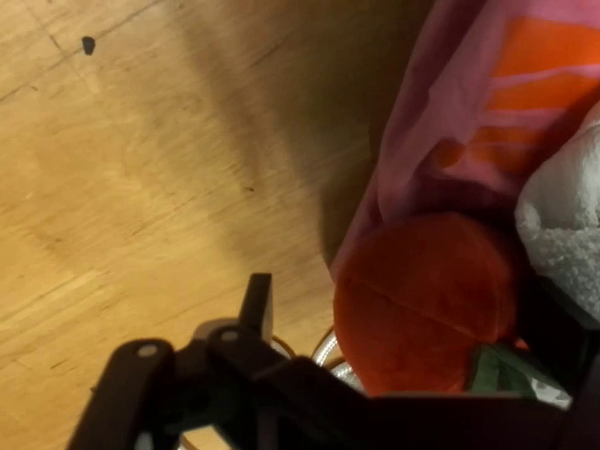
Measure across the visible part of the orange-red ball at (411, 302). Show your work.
True span: about 6.2 cm
Opposite edges: (334, 304), (517, 301)
Span in the image = sqrt((517 - 334)^2 + (304 - 301)^2) = 183 px
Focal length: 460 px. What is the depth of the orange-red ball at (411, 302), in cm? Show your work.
Depth = focal length * true span / span in the image = 460 * 6.2 / 183 = 15.6 cm
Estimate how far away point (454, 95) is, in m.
0.147
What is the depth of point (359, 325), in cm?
16.1
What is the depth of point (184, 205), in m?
0.202
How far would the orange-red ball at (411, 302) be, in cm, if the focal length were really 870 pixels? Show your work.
Depth = focal length * true span / span in the image = 870 * 6.2 / 183 = 29.5 cm
